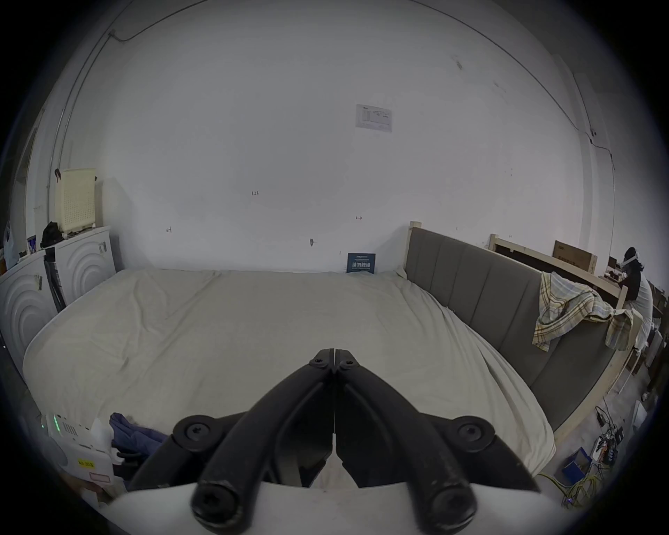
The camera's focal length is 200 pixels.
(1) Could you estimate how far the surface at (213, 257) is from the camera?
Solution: That's 1.103 m.
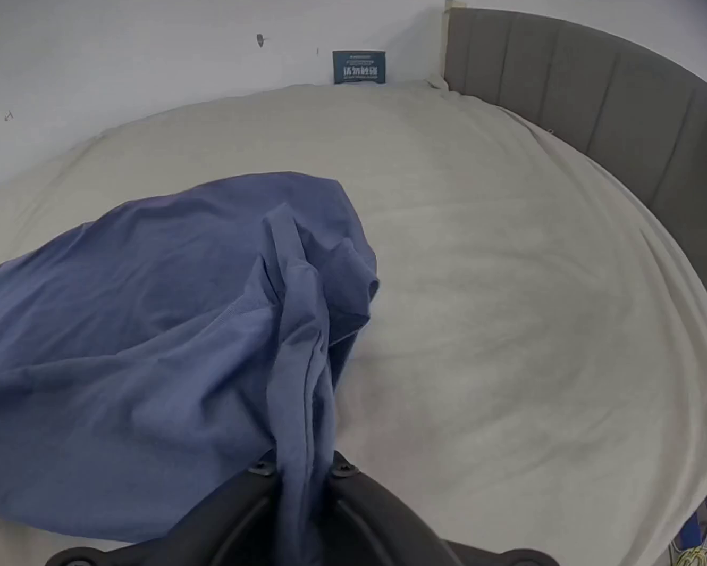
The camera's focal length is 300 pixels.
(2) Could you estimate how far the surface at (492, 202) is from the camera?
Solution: That's 0.335 m.
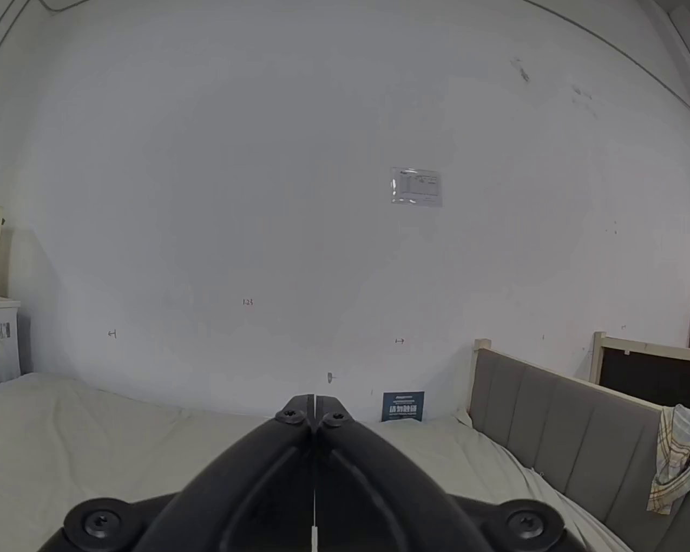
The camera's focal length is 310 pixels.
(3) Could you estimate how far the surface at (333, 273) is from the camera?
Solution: That's 1.202 m.
